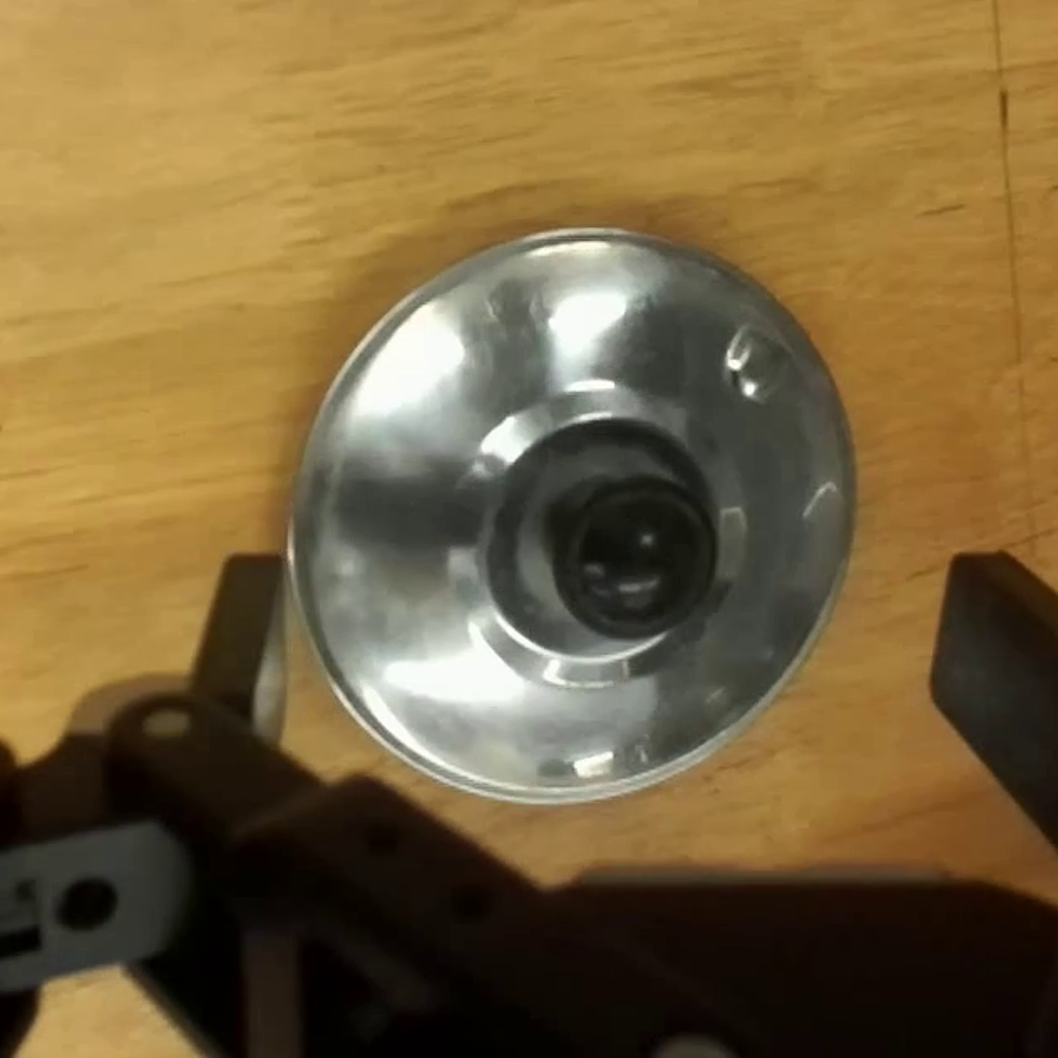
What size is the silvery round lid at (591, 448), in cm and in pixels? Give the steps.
Actual size ≈ 9.5 cm
Opposite edges: (495, 795), (650, 239)
Apparent size = sqrt((650 - 495)^2 + (795 - 239)^2) = 577 px
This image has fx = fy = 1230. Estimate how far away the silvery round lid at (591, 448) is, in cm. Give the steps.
Depth = focal length * actual size / apparent size = 1230 * 9.5 / 577 = 20.3 cm
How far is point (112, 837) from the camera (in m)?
0.11
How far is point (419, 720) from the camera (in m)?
0.20
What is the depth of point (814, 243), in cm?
21.1
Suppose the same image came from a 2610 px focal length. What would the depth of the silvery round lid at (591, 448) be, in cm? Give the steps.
Depth = focal length * actual size / apparent size = 2610 * 9.5 / 577 = 43.0 cm
